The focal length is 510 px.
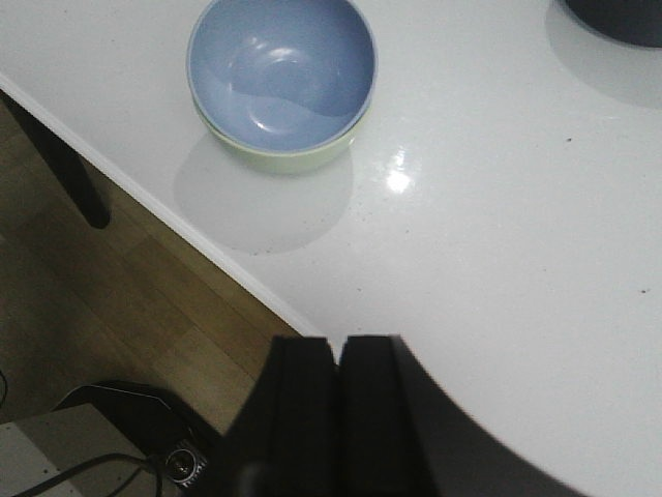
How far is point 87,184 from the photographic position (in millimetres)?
1089

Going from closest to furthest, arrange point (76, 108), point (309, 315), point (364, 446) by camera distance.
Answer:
point (364, 446), point (309, 315), point (76, 108)

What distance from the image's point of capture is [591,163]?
1.394 ft

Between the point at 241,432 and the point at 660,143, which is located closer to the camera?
the point at 241,432

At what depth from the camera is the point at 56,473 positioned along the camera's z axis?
650 mm

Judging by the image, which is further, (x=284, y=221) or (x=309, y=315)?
(x=284, y=221)

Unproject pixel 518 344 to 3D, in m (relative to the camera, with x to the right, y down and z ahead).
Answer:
(0.133, 0.075, 0.357)

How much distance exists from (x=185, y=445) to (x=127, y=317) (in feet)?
1.167

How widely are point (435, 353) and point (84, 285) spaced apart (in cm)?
104.8

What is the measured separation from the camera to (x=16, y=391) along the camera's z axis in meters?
1.075

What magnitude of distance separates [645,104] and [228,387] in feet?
3.010

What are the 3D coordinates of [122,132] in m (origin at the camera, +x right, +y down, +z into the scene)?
(-0.170, -0.087, 0.425)

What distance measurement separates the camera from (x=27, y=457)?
63.7cm

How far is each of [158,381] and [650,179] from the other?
3.231ft

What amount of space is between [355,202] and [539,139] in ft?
0.558

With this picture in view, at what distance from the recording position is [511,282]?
37.7 cm

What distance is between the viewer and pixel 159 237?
124.0cm

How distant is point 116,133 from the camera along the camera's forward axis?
0.425 m

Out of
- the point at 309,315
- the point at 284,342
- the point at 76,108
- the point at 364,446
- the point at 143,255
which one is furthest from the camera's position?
the point at 143,255

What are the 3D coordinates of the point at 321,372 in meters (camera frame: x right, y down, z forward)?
(-0.001, 0.026, 0.097)

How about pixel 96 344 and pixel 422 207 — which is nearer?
pixel 422 207

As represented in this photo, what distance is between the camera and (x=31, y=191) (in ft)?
4.225

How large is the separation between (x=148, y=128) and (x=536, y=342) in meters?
0.345
